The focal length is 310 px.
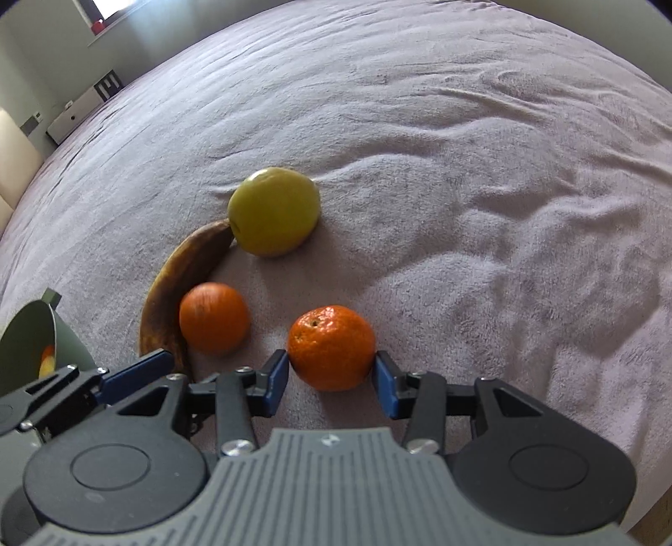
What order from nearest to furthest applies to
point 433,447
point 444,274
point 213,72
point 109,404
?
point 433,447, point 109,404, point 444,274, point 213,72

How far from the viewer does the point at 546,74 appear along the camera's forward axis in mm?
264

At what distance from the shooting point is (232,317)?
187 mm

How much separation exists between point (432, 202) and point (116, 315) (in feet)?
0.982

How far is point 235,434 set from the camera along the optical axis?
0.063m

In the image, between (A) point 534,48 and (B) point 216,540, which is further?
(A) point 534,48

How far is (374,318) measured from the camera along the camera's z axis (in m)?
0.182

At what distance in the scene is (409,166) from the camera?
0.764ft

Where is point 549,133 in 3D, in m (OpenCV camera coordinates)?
(0.203, -0.139, 0.216)

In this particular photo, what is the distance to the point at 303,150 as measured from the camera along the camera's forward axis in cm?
27.8

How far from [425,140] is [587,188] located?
14.6 centimetres

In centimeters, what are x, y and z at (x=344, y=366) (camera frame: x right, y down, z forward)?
(0.5, 3.4, 12.6)

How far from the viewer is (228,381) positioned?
90mm

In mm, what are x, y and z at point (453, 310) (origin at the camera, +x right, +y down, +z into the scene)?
(69, 15, 169)

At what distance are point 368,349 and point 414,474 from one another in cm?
8.3

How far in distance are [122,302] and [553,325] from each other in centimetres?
35.3

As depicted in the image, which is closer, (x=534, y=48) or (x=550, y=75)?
(x=550, y=75)

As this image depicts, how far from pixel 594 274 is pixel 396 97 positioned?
0.845 feet

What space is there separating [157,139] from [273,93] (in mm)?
233

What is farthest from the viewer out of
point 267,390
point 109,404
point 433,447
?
point 109,404

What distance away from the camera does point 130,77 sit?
4.864 feet

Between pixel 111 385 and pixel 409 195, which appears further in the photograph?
pixel 409 195

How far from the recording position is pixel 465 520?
0.118 feet
